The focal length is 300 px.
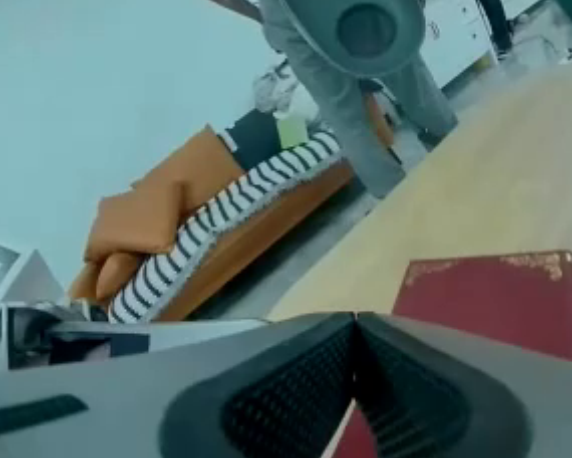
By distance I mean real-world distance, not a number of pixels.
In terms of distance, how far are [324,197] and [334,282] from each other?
37.54 inches

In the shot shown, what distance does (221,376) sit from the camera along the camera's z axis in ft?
0.25

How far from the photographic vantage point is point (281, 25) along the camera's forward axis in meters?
0.81

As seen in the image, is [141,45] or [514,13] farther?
[514,13]

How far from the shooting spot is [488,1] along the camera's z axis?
163.1 cm

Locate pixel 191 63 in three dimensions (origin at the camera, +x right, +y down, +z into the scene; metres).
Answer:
(-0.589, -0.924, 1.615)

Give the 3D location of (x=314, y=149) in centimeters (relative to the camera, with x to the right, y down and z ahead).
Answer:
(12.0, -35.5, 133.9)

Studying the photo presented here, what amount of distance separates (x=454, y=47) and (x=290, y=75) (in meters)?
1.14

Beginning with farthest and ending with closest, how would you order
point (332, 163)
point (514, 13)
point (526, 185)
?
1. point (514, 13)
2. point (332, 163)
3. point (526, 185)

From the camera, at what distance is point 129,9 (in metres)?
1.43

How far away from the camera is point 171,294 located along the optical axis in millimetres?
1262

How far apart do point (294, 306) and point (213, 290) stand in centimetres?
92.9

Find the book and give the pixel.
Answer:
[492, 304]

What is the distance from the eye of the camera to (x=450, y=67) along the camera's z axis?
1601 mm

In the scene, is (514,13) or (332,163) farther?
(514,13)

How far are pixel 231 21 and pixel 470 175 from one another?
69.63 inches

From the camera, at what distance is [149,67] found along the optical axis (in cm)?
156.4

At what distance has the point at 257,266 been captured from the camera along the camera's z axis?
1582 mm
